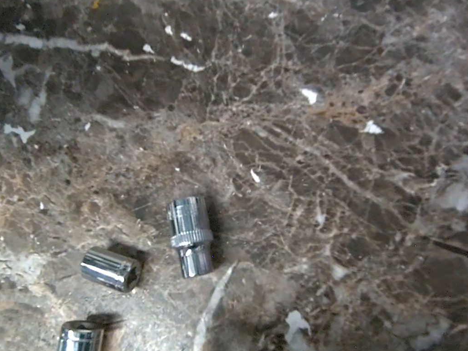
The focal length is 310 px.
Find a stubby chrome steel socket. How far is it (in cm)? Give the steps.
Location: (188, 215)
Edge pixels: (171, 241), (211, 232)
Apparent span = sqrt((211 - 171)^2 + (241 - 232)^2) = 41 px
Physical span: about 1.6 cm
Distance from the camera = focal length * physical span / apparent span = 310 * 1.6 / 41 = 12.1 cm
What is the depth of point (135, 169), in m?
0.142
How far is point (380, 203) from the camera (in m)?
0.122
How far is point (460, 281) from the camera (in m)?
0.114
